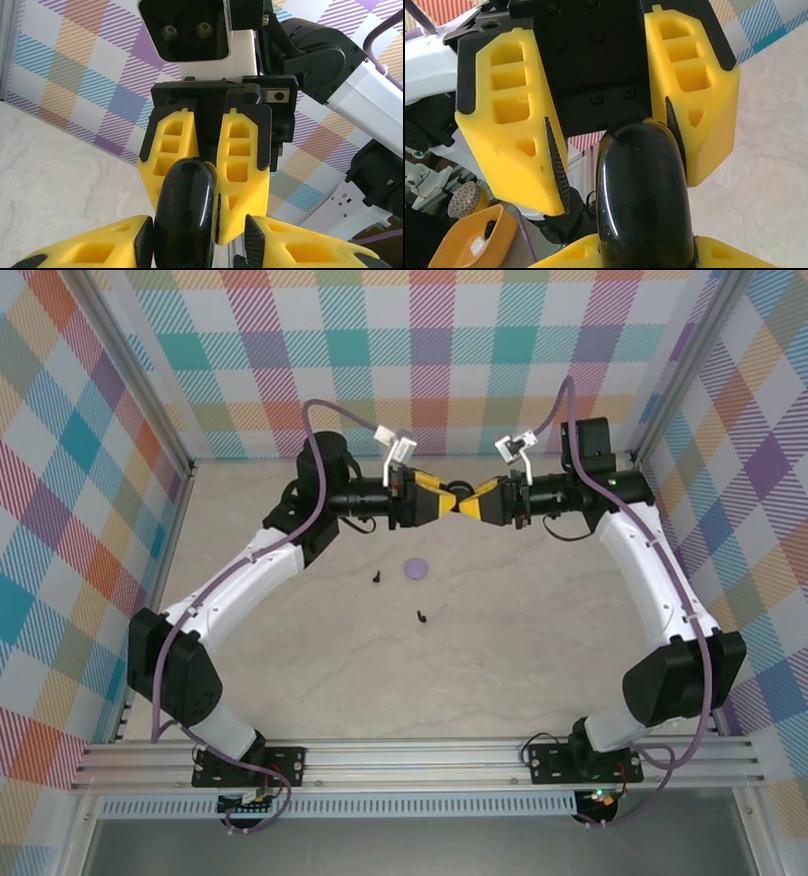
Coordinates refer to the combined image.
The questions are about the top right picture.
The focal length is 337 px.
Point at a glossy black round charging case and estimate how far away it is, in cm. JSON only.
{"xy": [642, 225], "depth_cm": 6.5}
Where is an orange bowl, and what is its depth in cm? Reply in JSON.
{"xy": [471, 242], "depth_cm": 90.0}
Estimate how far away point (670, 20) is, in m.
0.12
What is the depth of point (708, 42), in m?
0.12
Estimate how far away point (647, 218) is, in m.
0.07
